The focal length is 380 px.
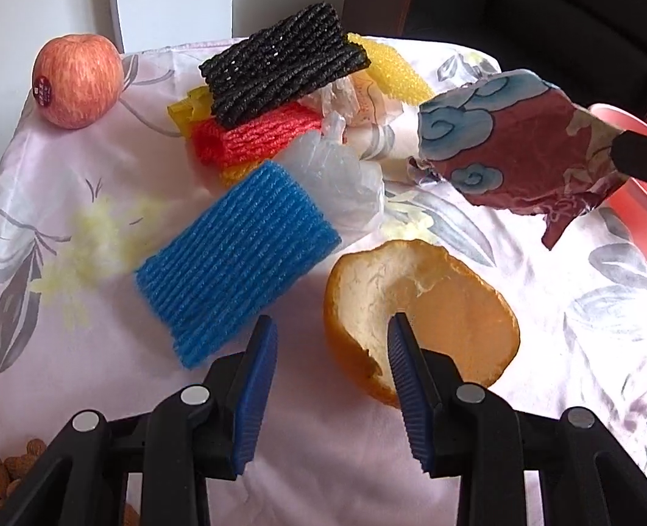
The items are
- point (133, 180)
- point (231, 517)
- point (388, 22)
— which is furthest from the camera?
point (388, 22)

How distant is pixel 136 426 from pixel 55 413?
0.352 feet

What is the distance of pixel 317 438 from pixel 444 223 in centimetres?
15.6

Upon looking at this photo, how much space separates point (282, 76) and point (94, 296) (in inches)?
6.16

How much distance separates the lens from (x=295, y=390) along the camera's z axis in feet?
0.536

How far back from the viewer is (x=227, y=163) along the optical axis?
207 millimetres

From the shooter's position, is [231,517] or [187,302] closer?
[231,517]

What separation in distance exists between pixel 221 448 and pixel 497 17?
4.021 ft

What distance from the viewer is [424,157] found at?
0.558ft

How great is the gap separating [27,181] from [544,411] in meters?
0.364

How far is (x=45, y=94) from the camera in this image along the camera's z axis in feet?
0.678

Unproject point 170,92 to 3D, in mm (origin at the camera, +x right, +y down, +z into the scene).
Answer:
(-135, -145, 283)

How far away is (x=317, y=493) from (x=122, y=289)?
139 millimetres

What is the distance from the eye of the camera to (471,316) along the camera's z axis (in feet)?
0.547

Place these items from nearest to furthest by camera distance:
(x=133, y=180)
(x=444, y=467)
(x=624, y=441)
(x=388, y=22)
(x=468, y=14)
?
(x=444, y=467)
(x=624, y=441)
(x=133, y=180)
(x=388, y=22)
(x=468, y=14)

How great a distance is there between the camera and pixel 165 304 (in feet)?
0.529

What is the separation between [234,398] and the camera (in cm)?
8.6

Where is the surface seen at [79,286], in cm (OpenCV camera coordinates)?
(-13.5, 1.6, 17.7)

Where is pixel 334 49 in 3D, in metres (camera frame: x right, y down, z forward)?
(0.006, -0.134, 0.210)

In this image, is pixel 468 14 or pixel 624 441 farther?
pixel 468 14

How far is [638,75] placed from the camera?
0.652 meters

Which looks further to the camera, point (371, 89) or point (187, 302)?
point (371, 89)

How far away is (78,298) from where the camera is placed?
0.173m
